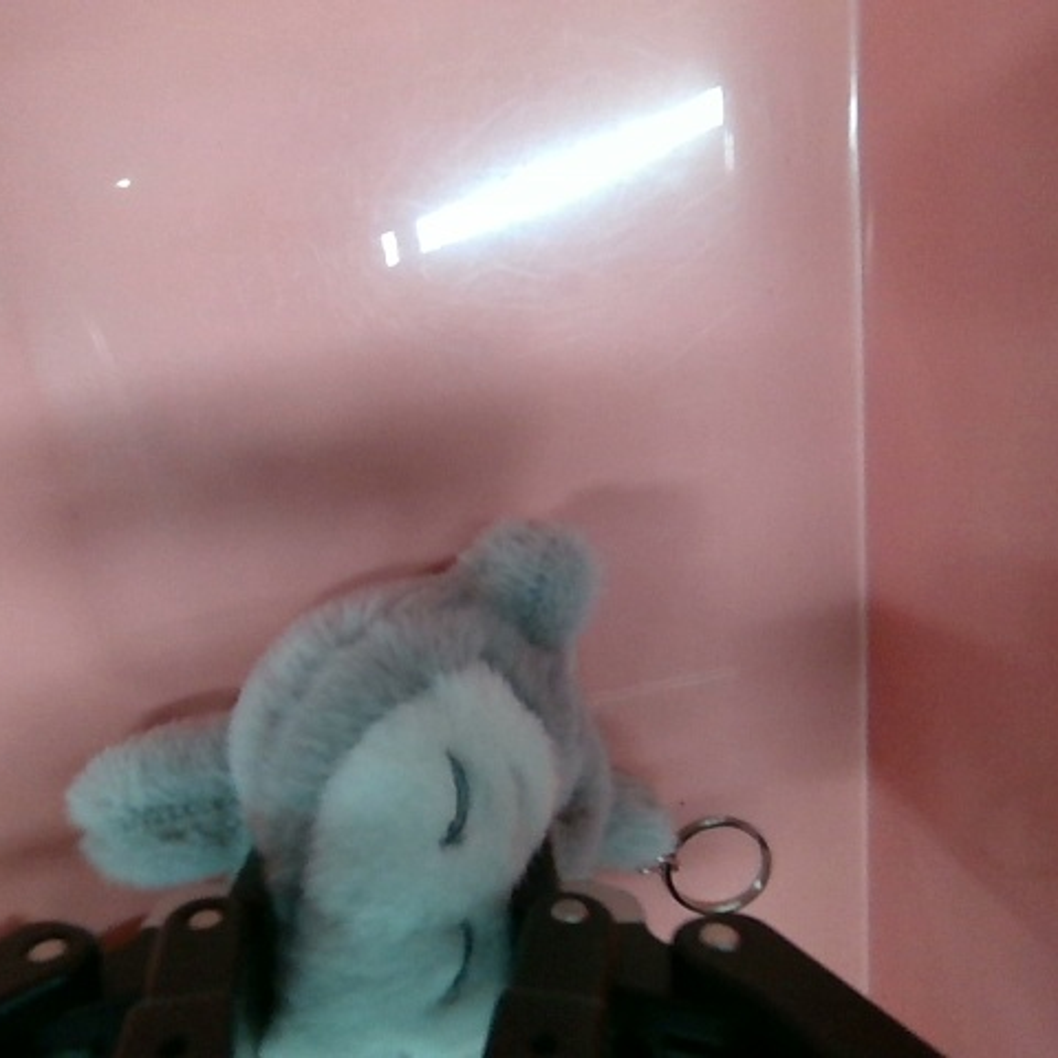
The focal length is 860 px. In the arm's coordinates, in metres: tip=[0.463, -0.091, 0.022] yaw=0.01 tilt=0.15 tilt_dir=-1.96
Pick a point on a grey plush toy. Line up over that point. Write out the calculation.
Grey plush toy: at (417, 805)
Spot straight below the gripper: (407, 842)
Offset right in the picture: about 0.006 m
Offset up in the picture: about 0.028 m
Picture right, in the arm's axes = (cos(yaw), sin(yaw)) = (cos(0.01), sin(0.01)) = (1.000, 0.010)
Picture up, in the arm's axes = (-sin(yaw), cos(yaw)) = (-0.010, 1.000)
Move = offset right * picture right + offset up * picture up = 0.006 * (1.000, 0.010) + 0.028 * (-0.010, 1.000) = (0.006, 0.028) m
Goal = tip + move = (0.463, -0.091) + (0.006, 0.028) = (0.469, -0.063) m
Distance to move = sqrt(0.006^2 + 0.028^2) = 0.029 m
Lined up already (within 0.02 m)? 0.029 >= 0.02, so no
